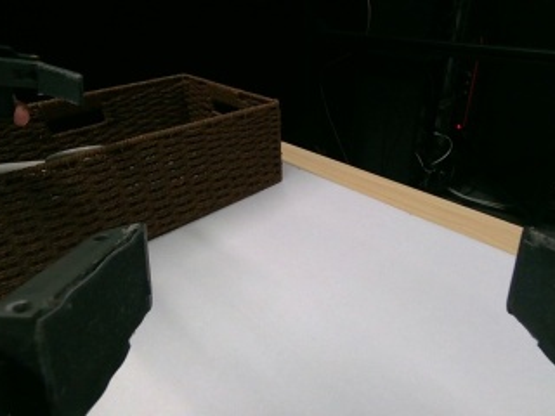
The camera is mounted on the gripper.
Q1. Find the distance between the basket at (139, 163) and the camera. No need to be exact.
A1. That's 41 centimeters.

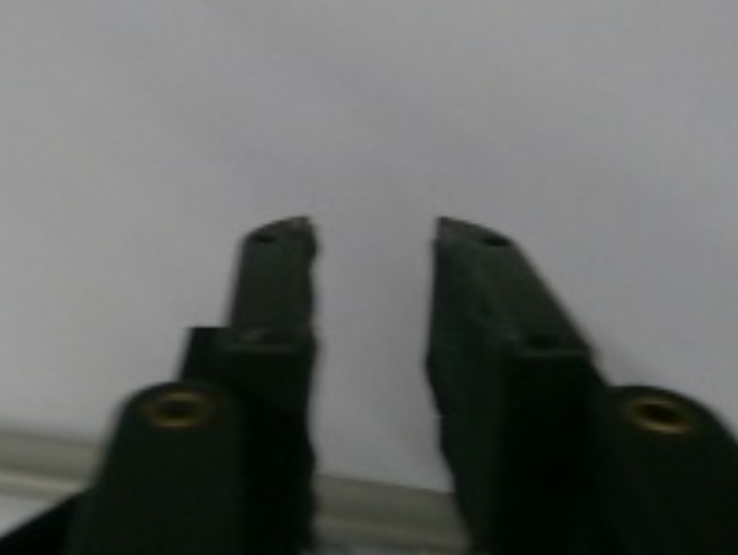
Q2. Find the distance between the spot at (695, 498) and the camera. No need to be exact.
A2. That's 6 centimeters.

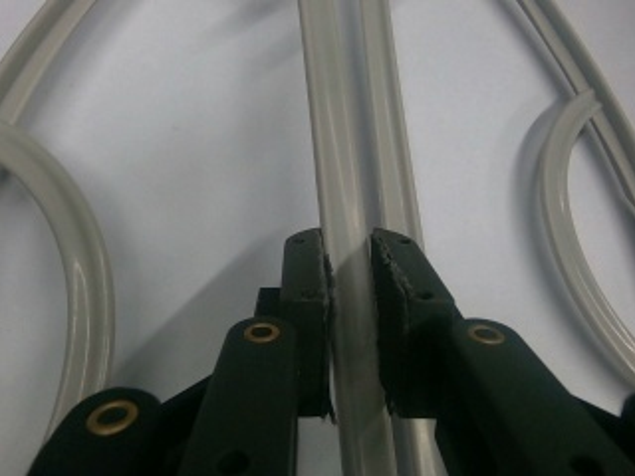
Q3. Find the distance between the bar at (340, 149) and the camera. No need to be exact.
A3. That's 12 centimeters.

